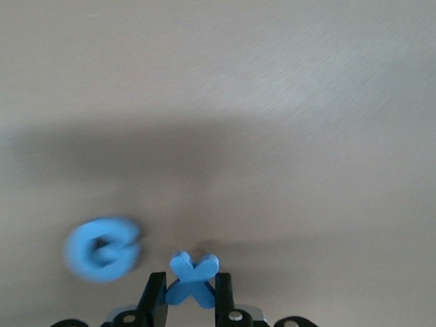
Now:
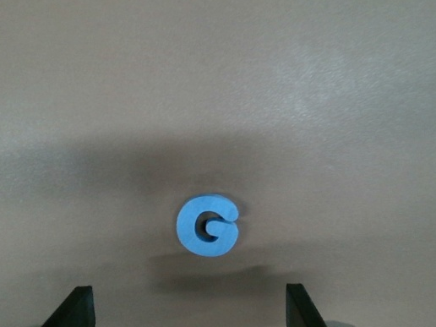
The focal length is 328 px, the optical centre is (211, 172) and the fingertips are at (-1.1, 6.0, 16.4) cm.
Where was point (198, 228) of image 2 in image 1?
[91, 253]
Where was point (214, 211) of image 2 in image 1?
[111, 234]
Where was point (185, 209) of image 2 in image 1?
[81, 231]
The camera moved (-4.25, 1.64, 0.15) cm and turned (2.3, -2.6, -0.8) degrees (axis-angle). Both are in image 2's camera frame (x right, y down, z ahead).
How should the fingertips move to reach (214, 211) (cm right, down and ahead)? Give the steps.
Match in image 1: (111, 234)
Lens distortion: small
With the camera's turn undone = (111, 234) rotated by (-2.3, 2.6, 0.8) degrees = (125, 246)
Disparity in x = 125 - 214 = -89 px
Pixels from centre = 125 - 211 = -86 px
Depth = (focal length * move right - pixels from centre * move ahead) / disparity = (328 * (-4.25) - (-86) * 0.15) / (-89) = (-1394 - (-12.9)) / (-89) = -1381.1 / (-89) = 15.5 cm
Right of the camera = (x - centre x) * depth / focal length = (214 - 211) * 15.5 / 328 = 0.1 cm
Down from the camera = (y - centre y) * depth / focal length = (211 - 172) * 15.5 / 328 = 1.8 cm
From the fingertips = (right, down, depth) - fingertips = (0.1, 1.8, 15.5) - (-1.1, 6.0, 16.4) = (1.2, -4.2, -0.9) cm
Is that point where the fingertips would close? no
